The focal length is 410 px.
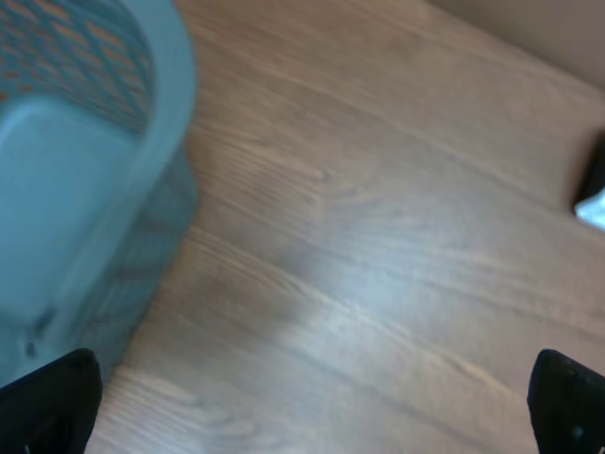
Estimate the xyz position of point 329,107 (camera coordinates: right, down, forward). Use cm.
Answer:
(3.2, -13.9, 47.8)

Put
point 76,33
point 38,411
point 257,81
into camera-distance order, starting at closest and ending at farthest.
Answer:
point 38,411, point 76,33, point 257,81

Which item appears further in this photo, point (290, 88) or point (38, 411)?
point (290, 88)

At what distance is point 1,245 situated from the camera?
1.418 ft

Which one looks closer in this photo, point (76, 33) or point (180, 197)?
point (76, 33)

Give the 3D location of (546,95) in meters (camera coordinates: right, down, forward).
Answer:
(0.297, -0.161, 0.491)

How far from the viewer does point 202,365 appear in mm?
438

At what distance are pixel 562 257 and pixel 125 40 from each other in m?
0.490

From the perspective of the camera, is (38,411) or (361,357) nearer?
(38,411)

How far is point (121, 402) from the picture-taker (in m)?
0.430

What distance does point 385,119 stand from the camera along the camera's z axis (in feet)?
1.574

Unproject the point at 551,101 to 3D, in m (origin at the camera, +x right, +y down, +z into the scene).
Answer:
(0.303, -0.153, 0.491)

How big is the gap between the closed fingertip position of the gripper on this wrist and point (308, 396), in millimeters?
375

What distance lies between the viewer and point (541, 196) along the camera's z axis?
47.7 centimetres

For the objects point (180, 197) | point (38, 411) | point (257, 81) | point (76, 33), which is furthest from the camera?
point (257, 81)

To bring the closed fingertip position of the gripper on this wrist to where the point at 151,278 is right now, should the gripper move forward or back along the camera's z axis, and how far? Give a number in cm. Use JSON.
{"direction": "forward", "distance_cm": 28.1}

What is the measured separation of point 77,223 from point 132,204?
30.1 cm

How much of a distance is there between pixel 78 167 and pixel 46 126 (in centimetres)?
5.8

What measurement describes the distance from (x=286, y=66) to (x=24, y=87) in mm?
280

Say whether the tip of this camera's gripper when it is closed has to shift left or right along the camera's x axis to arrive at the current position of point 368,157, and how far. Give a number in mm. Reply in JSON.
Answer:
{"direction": "right", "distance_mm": 76}

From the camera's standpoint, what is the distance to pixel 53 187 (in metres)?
0.440

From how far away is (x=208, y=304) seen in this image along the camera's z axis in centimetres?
44.6

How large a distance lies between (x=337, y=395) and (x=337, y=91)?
0.344m

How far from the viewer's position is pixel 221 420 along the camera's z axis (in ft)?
1.423

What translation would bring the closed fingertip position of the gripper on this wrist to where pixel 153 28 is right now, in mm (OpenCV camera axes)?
(-70, -127, 96)

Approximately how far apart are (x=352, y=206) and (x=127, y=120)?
0.813ft

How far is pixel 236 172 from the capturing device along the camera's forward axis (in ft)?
1.523
